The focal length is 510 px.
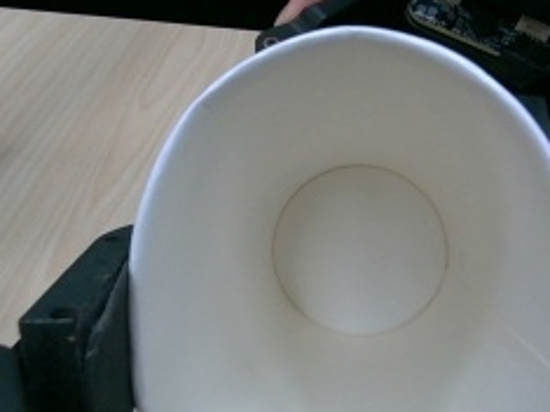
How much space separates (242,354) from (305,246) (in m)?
0.027

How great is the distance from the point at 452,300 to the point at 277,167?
1.63 inches

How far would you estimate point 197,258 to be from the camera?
0.087 m

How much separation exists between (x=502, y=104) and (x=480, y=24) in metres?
0.094

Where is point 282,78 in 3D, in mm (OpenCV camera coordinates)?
(1, -20, 80)

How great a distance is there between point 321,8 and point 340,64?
0.086 m

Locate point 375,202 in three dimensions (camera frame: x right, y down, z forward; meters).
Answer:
(0.020, -0.001, 0.101)

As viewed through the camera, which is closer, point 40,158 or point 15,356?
point 15,356

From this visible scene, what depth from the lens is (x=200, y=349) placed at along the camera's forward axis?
0.085 m

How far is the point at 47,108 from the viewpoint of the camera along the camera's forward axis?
34.9cm

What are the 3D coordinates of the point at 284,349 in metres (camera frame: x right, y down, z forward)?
(0.002, 0.028, 0.097)

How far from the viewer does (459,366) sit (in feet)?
0.281

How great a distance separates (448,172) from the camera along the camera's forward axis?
8.8 centimetres

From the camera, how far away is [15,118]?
340mm

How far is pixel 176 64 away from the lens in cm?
39.6

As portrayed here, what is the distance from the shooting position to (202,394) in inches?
3.23

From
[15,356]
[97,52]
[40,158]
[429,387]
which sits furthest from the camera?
[97,52]

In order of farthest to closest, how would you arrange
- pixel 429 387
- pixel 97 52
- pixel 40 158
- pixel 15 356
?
pixel 97 52
pixel 40 158
pixel 429 387
pixel 15 356

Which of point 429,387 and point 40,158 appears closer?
point 429,387

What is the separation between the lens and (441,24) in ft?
0.495

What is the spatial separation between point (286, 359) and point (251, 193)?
0.032 m

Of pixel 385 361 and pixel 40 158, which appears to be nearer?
pixel 385 361

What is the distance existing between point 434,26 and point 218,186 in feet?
0.329
